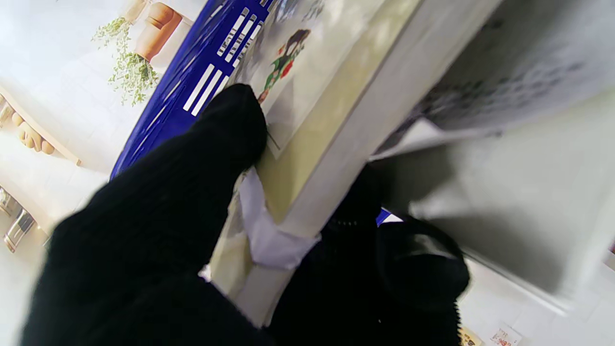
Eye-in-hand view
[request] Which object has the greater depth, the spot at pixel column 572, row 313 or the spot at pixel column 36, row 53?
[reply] The spot at pixel column 36, row 53
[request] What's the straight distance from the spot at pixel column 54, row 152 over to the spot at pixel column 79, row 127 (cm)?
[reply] 9.7 centimetres
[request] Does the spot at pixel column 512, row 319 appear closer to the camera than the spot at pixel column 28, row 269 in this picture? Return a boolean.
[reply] True
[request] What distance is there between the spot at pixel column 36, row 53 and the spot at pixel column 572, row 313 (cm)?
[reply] 135.0 centimetres
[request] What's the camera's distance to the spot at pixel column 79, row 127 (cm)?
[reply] 62.7 centimetres
